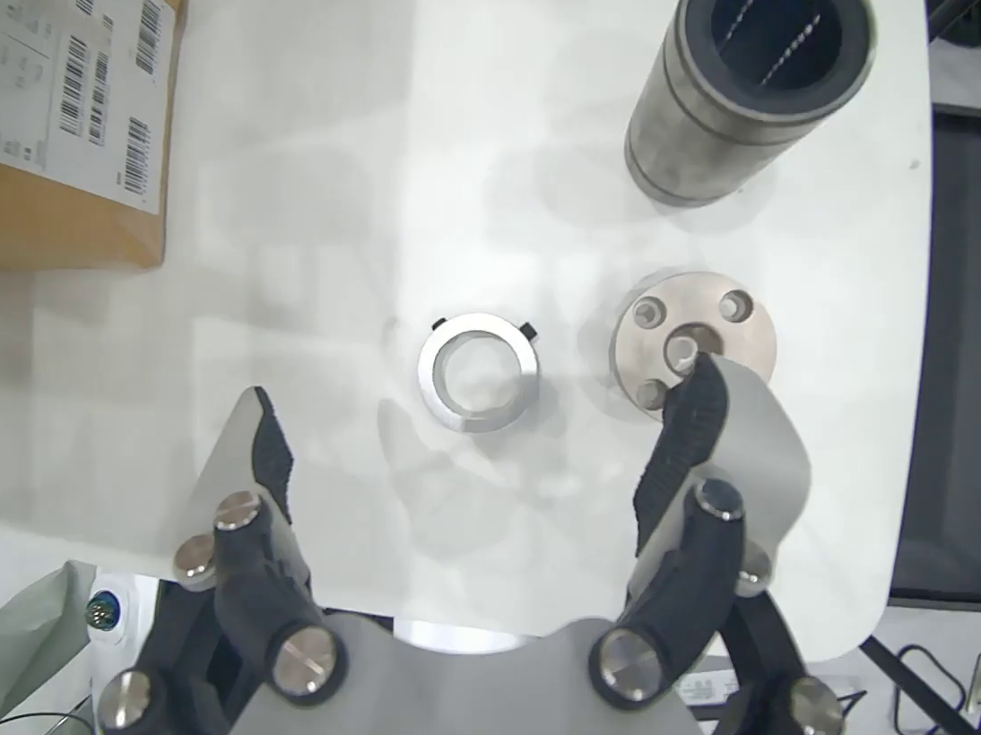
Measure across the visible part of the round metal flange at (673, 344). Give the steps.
Real size ≈ 5.8 cm
Opposite edges: (613, 368), (766, 310)
Size in pixels = sqrt((766 - 613)^2 + (368 - 310)^2) = 164 px
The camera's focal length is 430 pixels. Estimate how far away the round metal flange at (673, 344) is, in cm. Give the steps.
Depth = focal length * real size / size in pixels = 430 * 5.8 / 164 = 15.2 cm
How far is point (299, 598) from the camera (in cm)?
7.0
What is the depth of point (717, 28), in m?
0.118
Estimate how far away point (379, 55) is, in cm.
18.5
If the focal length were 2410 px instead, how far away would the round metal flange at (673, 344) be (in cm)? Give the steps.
Depth = focal length * real size / size in pixels = 2410 * 5.8 / 164 = 85.2 cm
